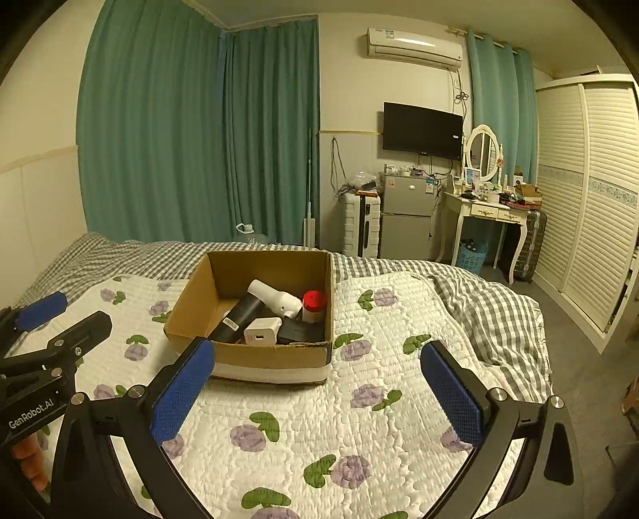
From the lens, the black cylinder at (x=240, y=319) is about 37 centimetres away.
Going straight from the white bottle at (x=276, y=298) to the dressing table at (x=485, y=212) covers 186 centimetres.
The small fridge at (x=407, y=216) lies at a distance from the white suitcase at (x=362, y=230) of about 38 centimetres.
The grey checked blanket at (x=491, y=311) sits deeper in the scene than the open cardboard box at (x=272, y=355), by 5 centimetres.
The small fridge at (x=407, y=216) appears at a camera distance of 178 centimetres.
